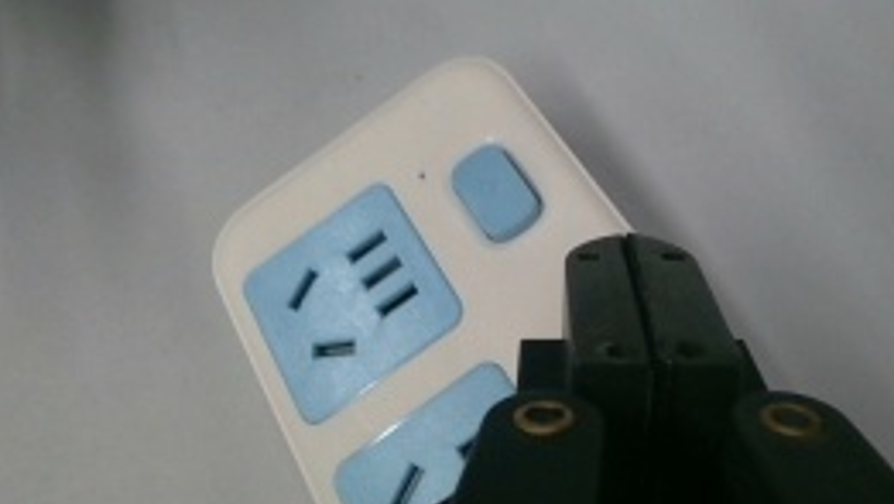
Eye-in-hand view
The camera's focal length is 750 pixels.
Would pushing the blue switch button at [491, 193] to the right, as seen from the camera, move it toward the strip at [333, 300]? no
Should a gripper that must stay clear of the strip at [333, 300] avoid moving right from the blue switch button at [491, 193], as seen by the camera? no
